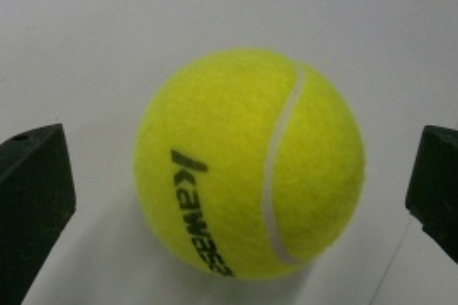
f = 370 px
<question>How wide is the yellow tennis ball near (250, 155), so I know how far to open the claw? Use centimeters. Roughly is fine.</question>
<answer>~6 centimeters.</answer>
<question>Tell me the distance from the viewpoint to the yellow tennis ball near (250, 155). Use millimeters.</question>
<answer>~80 millimeters.</answer>
